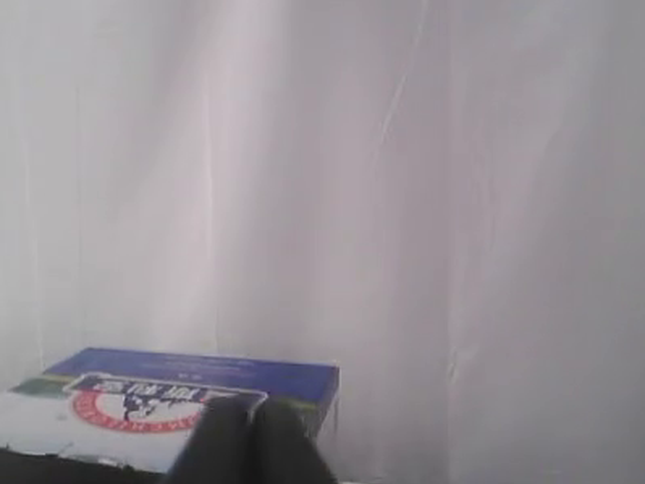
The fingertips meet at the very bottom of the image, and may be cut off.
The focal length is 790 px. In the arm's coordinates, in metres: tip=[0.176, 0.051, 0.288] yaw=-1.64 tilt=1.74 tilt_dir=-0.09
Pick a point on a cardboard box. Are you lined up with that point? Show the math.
Cardboard box: at (37, 471)
Spot straight below the gripper: below the picture
Error right in the picture ≈ -0.135 m
Error up in the picture ≈ 0.363 m
Picture right, in the arm's axes = (cos(yaw), sin(yaw)) = (cos(-1.64), sin(-1.64)) = (-0.069, -0.998)
Picture up, in the arm's axes = (-sin(yaw), cos(yaw)) = (0.998, -0.069)
Move = error right · picture right + error up · picture up = -0.135 · (-0.069, -0.998) + 0.363 · (0.998, -0.069) = (0.372, 0.110) m
Target = tip + move = (0.176, 0.051) + (0.372, 0.110) = (0.548, 0.161) m
Distance to move = √(0.372² + 0.110²) = 0.388 m
Lined up (within 0.02 m)? 0.388 ≥ 0.02, so no
